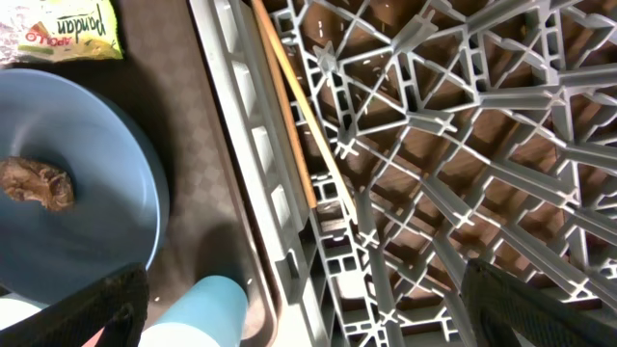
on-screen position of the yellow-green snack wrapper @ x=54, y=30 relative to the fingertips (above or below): above
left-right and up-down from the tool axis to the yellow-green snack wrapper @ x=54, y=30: left: 21 centimeters, up: 7 centimeters
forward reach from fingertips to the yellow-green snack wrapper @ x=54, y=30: 22 centimeters
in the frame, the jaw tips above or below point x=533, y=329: above
